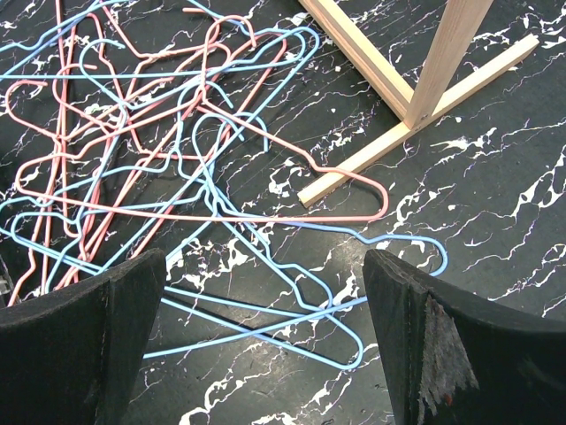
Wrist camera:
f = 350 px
Input: Want the wooden bar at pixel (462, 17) closer to the image centre? Push it from which side, left or right?
Output: right
Input: After spinning the image a half circle, would the wooden bar lie left or right of centre?
Output: left
